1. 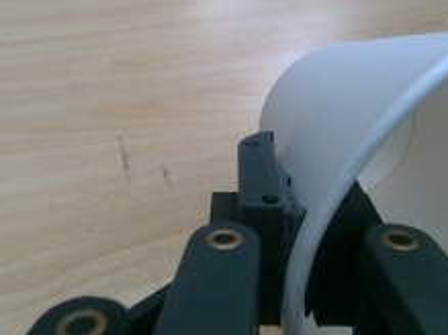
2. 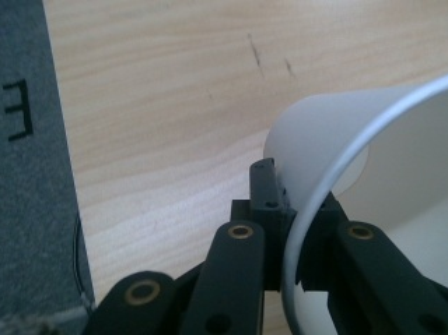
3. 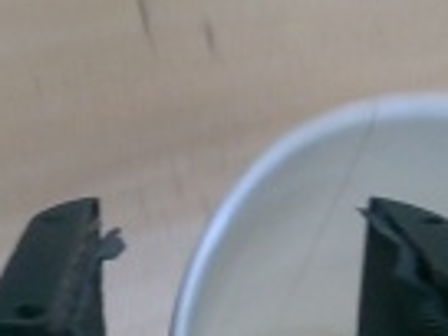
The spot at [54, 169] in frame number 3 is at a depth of 22.7cm.
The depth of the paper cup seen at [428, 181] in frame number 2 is 15.1cm.
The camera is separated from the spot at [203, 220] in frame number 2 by 19.8cm.
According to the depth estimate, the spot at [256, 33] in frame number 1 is 37.8cm from the camera.
